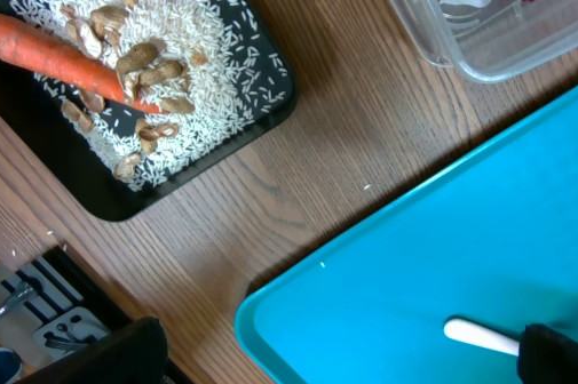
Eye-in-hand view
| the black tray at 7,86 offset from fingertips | Left 24.9cm, up 3.3cm, forward 21.3cm. |
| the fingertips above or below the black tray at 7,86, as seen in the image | Below. |
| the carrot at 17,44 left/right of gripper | Left. |
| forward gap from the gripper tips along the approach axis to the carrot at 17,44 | 19.7cm. |
